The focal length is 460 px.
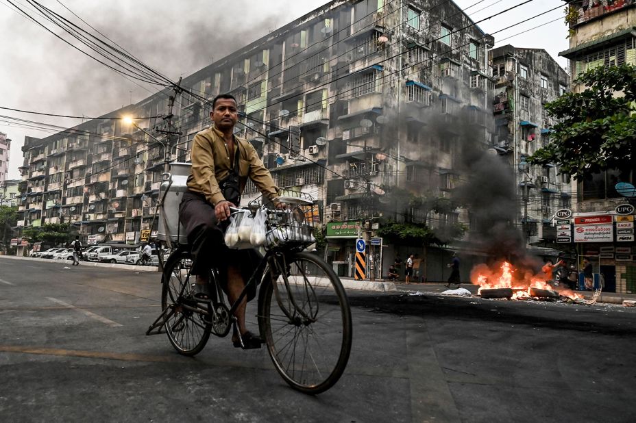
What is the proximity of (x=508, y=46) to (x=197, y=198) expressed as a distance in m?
47.3

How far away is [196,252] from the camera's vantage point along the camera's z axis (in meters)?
3.18

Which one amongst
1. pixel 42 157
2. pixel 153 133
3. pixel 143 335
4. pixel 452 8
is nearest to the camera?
pixel 143 335

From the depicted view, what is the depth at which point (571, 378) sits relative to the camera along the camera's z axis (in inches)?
128

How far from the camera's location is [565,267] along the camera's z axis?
66.4 feet

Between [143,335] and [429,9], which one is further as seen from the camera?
[429,9]

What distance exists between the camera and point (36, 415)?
82.6 inches

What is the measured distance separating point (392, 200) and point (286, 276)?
30.1 metres

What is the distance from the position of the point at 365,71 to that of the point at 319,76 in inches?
183

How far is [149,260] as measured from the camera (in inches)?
1394

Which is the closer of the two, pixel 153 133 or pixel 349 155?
pixel 349 155

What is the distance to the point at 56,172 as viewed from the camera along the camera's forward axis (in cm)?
7362

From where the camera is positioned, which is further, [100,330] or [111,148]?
[111,148]

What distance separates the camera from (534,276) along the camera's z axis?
824 inches

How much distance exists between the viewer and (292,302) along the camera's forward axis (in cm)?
269

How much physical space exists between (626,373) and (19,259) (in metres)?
45.6

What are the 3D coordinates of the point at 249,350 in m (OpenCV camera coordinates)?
(-0.54, 1.09, 3.66)

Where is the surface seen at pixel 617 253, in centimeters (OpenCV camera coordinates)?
(1447, 203, 2239)

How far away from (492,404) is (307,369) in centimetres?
104

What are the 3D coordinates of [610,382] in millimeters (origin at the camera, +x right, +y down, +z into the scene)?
(2011, 1177, 3193)

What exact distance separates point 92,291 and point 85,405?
668 cm

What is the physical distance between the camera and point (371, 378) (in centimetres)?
291

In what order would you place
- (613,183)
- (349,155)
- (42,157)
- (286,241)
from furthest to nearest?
1. (42,157)
2. (349,155)
3. (613,183)
4. (286,241)
